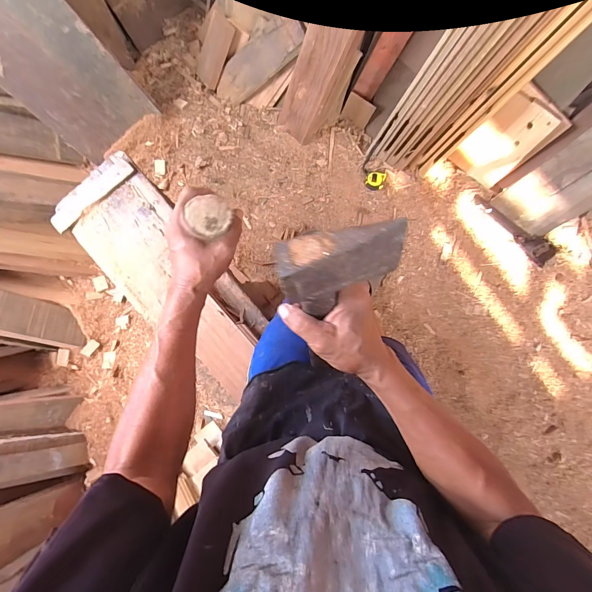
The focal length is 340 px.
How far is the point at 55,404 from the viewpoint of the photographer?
0.885 metres

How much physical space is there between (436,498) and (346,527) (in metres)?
0.120

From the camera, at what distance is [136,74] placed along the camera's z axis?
48.20 inches

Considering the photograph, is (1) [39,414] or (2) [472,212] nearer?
(1) [39,414]

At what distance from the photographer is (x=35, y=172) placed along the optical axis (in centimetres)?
97.1

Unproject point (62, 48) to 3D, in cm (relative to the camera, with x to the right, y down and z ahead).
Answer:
(-62.2, -65.9, 89.6)

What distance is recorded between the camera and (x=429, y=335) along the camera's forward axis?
1254 millimetres

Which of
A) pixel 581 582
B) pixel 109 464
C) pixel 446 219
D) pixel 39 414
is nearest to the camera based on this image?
pixel 581 582

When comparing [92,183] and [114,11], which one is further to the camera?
[114,11]

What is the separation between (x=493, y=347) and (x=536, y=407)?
279mm

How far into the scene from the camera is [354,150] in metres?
1.242

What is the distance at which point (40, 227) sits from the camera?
955 millimetres

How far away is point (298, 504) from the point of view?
28.7cm

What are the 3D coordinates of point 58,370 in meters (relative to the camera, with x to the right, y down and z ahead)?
(-0.687, 0.216, 0.973)

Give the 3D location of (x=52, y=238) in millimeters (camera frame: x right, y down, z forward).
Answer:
(-712, -168, 982)

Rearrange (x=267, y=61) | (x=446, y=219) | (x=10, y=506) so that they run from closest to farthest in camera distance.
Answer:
(x=10, y=506) → (x=267, y=61) → (x=446, y=219)

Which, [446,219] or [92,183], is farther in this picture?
[446,219]

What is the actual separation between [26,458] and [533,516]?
0.998 meters

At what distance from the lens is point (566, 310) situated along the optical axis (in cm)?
121.4

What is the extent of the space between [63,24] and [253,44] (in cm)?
52.8

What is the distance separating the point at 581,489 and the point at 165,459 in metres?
1.561

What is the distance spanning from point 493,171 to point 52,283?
1504 mm

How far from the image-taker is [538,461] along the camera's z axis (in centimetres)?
123.4
